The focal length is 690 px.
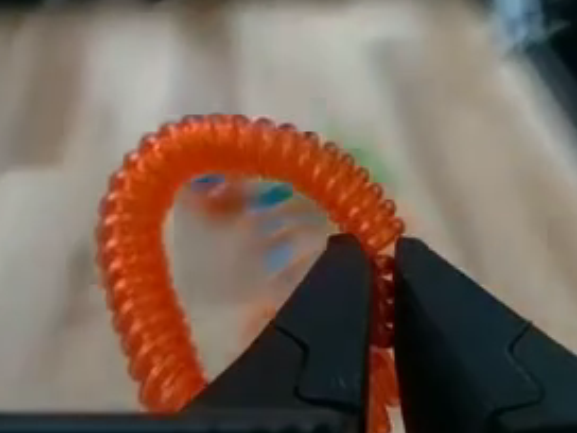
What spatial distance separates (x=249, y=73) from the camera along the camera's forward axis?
1.418ft

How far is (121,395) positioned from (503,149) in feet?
0.777

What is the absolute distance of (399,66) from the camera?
0.437m

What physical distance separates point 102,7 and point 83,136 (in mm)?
152

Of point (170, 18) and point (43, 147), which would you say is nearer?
point (43, 147)

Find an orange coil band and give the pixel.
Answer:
(236, 230)

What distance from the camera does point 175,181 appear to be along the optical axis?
4.24 inches

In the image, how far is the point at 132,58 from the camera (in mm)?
444

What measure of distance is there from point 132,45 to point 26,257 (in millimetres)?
189

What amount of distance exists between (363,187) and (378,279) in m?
0.019

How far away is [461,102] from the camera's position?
409mm

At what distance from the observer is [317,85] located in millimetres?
420

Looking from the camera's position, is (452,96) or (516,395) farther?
(452,96)

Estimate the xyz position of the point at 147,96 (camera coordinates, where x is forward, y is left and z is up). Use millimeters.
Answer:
(412, 85, 73)

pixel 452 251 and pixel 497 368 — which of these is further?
pixel 452 251

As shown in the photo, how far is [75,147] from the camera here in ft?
1.243

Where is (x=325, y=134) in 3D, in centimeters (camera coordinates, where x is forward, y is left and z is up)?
(38.6, -2.1, 4.7)

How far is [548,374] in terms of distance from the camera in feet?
0.214
